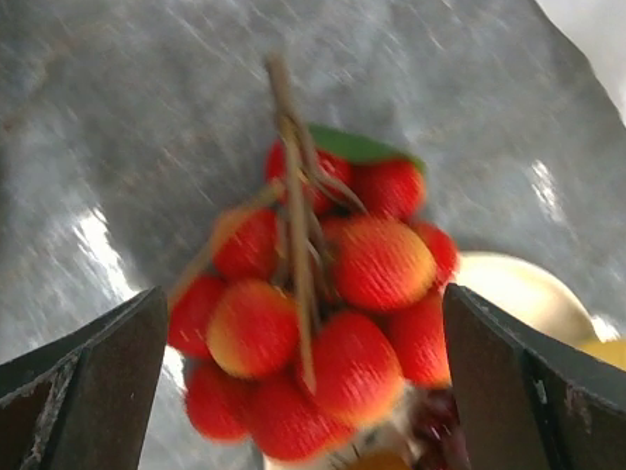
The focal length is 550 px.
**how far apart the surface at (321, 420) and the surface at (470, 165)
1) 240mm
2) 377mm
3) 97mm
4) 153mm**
4

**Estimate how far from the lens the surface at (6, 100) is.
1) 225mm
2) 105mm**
1

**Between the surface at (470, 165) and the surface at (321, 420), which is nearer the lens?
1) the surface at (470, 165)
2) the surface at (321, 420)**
2

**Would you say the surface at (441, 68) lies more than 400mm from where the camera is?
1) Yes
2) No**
2

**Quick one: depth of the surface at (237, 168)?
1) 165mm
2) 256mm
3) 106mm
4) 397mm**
2

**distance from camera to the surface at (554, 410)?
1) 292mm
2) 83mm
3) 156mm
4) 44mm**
2

